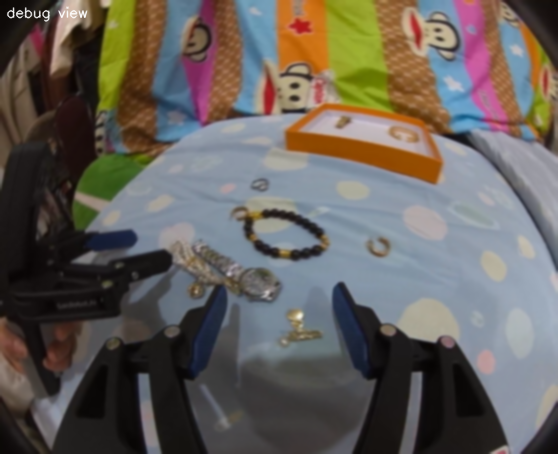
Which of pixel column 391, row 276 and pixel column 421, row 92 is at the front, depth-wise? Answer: pixel column 391, row 276
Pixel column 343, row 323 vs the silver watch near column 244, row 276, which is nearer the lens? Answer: pixel column 343, row 323
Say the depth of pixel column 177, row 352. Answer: 2.5 in
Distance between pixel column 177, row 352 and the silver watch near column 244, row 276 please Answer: 3.5 in
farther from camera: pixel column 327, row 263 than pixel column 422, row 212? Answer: no
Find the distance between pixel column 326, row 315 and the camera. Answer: 5.0 in
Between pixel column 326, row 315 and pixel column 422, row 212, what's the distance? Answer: 5.6 in
